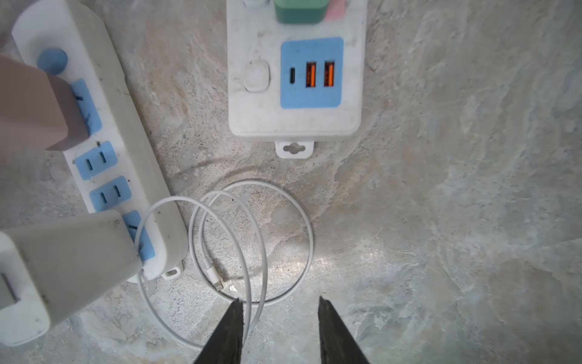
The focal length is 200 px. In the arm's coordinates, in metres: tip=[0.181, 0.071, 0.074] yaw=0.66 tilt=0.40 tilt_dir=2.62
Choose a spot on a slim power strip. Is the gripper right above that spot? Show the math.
Slim power strip: pixel (296, 66)
Spot straight below the gripper: (297, 253)
Gap right in the image ~ 0.002 m
Gap up in the image ~ 0.115 m
Image right, in the arm's axes = (cos(yaw), sin(yaw)) = (cos(0.66), sin(0.66)) = (0.790, 0.613)
Image up, in the arm's axes = (-sin(yaw), cos(yaw)) = (-0.613, 0.790)
Move = gap right * image right + gap up * image up = 0.002 * (0.790, 0.613) + 0.115 * (-0.613, 0.790) = (-0.069, 0.092) m
New position = tip + move = (0.181, 0.071) + (-0.069, 0.092) = (0.112, 0.163) m
Distance to move = sqrt((-0.069)**2 + 0.092**2) = 0.115 m
Lined up (within 0.02 m)? 0.115 >= 0.02, so no
